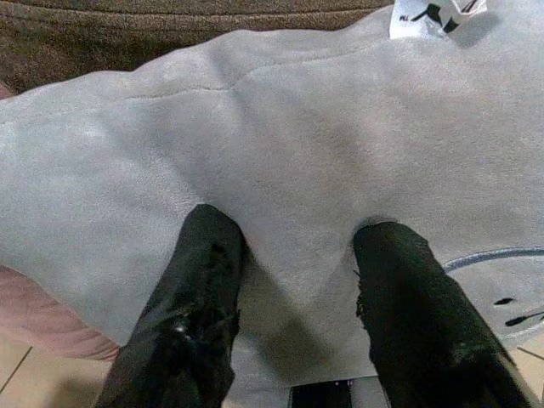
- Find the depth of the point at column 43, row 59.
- approximately 159 mm
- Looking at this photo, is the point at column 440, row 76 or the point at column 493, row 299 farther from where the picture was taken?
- the point at column 493, row 299
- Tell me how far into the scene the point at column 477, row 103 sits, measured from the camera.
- approximately 84 mm
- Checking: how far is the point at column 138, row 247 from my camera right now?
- approximately 102 mm
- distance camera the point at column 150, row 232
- approximately 100 mm
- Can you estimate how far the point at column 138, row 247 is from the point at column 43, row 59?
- approximately 118 mm
